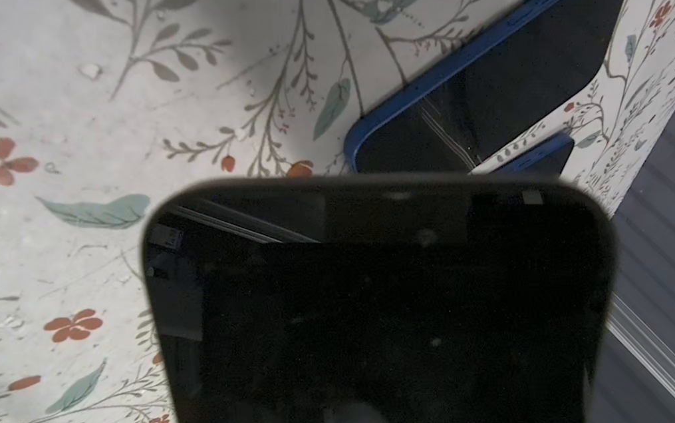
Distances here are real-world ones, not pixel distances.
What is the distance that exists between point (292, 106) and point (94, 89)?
0.185 ft

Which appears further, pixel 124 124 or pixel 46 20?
pixel 124 124

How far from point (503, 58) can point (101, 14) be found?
0.471 feet

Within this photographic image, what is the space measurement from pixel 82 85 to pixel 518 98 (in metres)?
0.177

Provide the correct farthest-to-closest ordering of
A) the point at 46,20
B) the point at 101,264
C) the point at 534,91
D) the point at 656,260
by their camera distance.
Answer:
the point at 656,260
the point at 534,91
the point at 101,264
the point at 46,20

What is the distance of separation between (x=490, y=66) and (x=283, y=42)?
91 mm

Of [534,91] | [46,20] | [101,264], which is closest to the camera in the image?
[46,20]

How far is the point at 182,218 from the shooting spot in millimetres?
64

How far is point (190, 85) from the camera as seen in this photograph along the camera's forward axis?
0.128m

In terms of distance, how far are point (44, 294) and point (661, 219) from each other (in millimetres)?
667

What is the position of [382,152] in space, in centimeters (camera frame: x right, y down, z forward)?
(1.9, -2.1, 18.4)

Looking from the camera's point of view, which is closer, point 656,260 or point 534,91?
point 534,91

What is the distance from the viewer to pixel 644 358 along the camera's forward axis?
70.8 cm

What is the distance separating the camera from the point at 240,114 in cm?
14.3

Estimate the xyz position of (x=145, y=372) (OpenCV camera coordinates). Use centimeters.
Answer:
(-8.6, 6.9, 20.4)

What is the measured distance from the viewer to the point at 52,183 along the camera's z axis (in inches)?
4.92

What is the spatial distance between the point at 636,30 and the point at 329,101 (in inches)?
8.24

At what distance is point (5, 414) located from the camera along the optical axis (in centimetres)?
17.0

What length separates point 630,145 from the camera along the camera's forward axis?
401mm

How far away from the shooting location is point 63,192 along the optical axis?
0.128 metres

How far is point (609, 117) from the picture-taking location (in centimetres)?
32.5

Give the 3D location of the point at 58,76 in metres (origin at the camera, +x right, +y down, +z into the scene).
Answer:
(-0.061, -0.027, 0.109)
